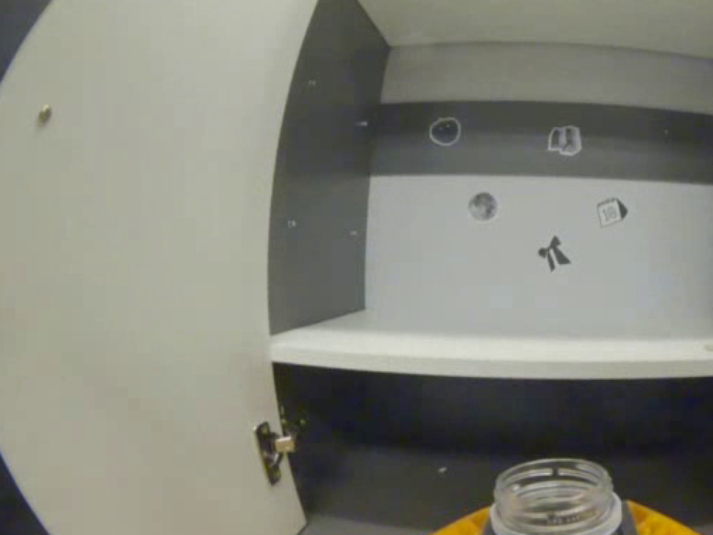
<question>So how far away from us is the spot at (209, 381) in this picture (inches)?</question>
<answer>12.5 in.</answer>
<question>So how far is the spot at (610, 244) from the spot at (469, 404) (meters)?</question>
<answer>Just about 0.310 m.</answer>
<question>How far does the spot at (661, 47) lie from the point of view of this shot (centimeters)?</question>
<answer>About 46.7 cm.</answer>
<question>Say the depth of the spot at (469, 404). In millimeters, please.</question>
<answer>About 560 mm from the camera.</answer>
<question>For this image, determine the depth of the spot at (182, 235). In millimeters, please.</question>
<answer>It's about 299 mm away.</answer>
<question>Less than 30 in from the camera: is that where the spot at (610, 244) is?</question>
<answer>yes</answer>
